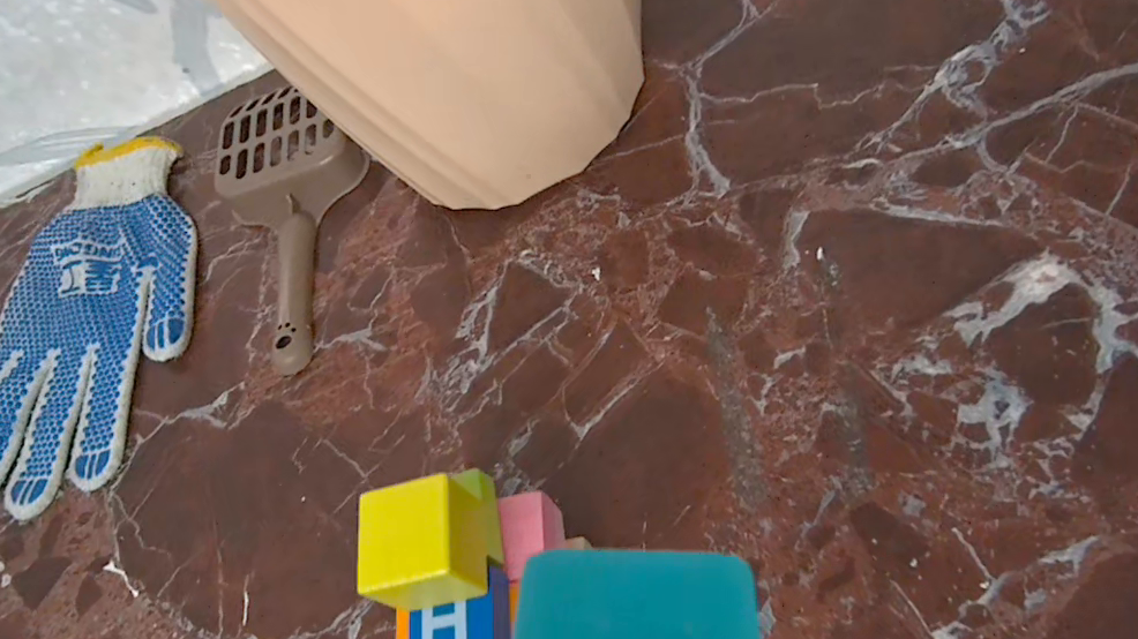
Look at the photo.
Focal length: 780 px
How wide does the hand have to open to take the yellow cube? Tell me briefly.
About 4.5 centimeters across.
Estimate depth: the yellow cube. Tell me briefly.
The yellow cube sits about 24.4 centimeters away.
